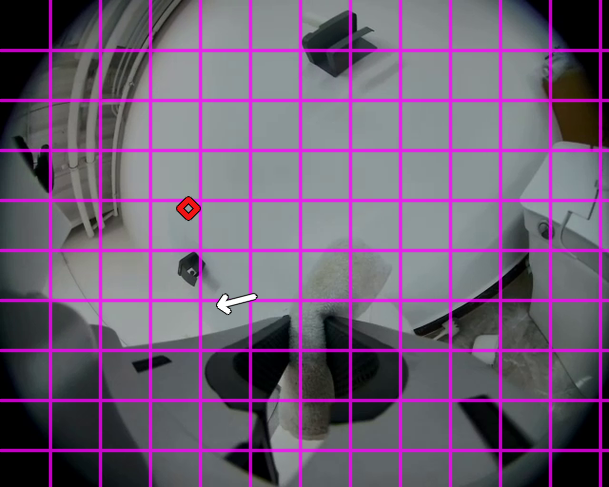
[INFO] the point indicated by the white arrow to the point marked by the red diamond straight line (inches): 27.7
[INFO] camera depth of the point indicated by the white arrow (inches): 35.6
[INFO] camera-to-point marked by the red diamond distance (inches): 24.0
